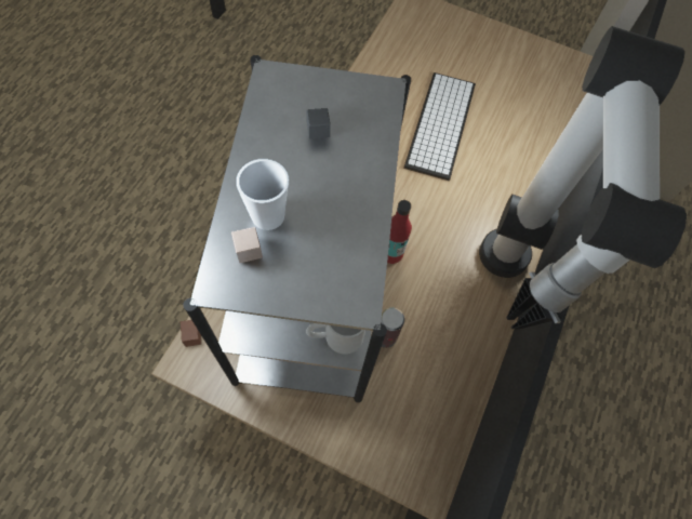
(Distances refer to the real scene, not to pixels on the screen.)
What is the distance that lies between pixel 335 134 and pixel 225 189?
0.21 m

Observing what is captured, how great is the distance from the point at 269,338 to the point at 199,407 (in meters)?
0.91

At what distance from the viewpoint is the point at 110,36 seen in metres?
2.49

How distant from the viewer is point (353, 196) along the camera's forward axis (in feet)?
2.94

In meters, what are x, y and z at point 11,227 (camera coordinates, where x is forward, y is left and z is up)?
(2.060, 1.238, 0.118)

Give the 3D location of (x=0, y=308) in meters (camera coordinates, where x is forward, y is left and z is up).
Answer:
(1.925, 1.194, -0.170)

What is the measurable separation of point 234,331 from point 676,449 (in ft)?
5.24

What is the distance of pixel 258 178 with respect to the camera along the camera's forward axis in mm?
829

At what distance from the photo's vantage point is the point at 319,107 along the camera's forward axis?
972 mm

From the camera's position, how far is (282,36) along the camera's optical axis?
2.54 m

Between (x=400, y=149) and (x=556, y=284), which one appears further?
(x=400, y=149)

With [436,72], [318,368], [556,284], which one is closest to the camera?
[556,284]

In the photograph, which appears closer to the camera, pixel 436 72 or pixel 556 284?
pixel 556 284

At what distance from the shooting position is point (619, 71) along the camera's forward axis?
31.42 inches

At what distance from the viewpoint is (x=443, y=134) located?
5.074 feet

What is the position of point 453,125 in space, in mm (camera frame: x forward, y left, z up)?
(1561, -304, 377)

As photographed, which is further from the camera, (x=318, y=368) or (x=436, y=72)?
(x=436, y=72)

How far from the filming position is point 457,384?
1.26 m

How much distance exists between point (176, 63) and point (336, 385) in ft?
5.94

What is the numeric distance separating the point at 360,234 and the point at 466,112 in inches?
34.51

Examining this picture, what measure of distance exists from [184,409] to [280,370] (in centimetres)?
71.5

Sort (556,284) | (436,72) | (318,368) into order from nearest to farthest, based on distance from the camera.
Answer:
(556,284) < (318,368) < (436,72)

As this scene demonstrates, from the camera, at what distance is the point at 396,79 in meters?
1.01
